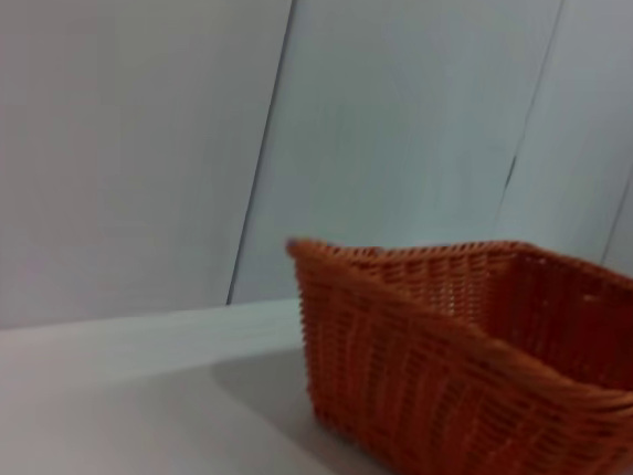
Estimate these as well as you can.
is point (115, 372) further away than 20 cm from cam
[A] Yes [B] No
A
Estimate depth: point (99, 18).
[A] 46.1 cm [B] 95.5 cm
A
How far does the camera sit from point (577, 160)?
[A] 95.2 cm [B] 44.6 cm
A
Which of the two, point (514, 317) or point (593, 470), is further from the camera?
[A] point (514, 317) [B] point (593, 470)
A
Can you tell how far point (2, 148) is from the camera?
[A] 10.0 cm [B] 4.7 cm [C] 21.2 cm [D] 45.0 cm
D
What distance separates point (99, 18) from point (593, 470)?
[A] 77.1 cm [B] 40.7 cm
B
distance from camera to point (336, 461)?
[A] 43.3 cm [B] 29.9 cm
A
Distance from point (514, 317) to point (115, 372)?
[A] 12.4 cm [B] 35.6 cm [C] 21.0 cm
B
